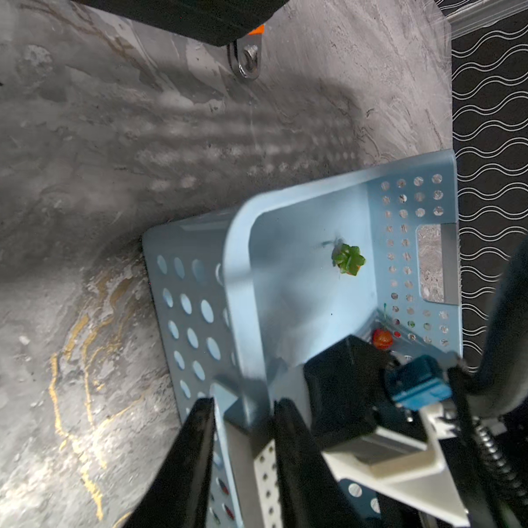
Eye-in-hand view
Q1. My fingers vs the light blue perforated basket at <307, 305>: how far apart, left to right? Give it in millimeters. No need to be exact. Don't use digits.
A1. right fifty millimetres

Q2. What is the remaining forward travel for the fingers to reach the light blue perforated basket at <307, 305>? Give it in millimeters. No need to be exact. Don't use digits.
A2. one hundred forty-two millimetres

